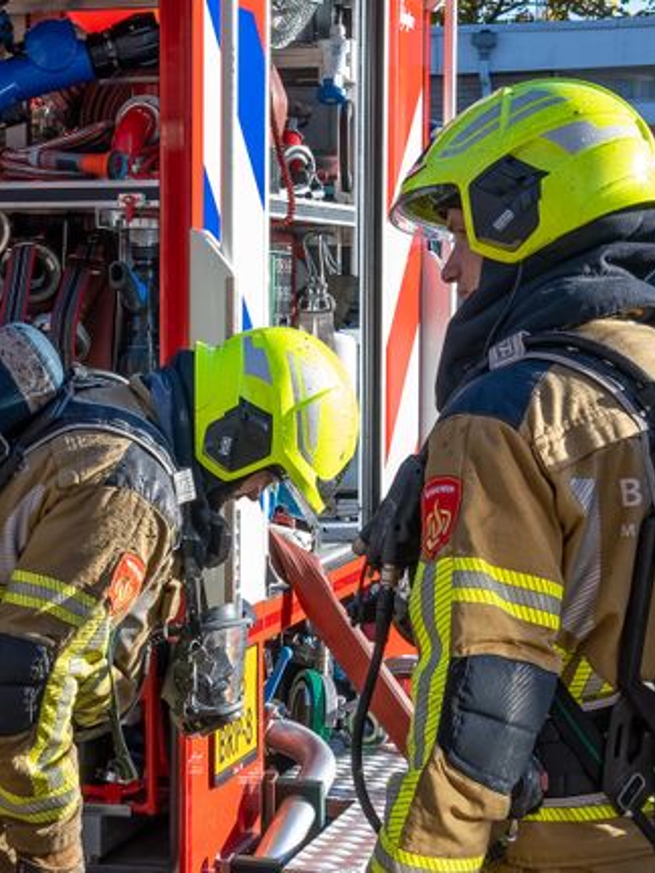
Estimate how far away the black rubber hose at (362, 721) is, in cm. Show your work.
Opposite edges: (382, 580), (365, 816)
True size ≈ 36.4 cm
Apparent size = √((382 − 365)² + (816 − 580)²) = 237 px
Focal length ≈ 1890 px
Distance from the camera = focal length × true size ÷ apparent size = 1890 × 36.4 ÷ 237 = 290.3 cm
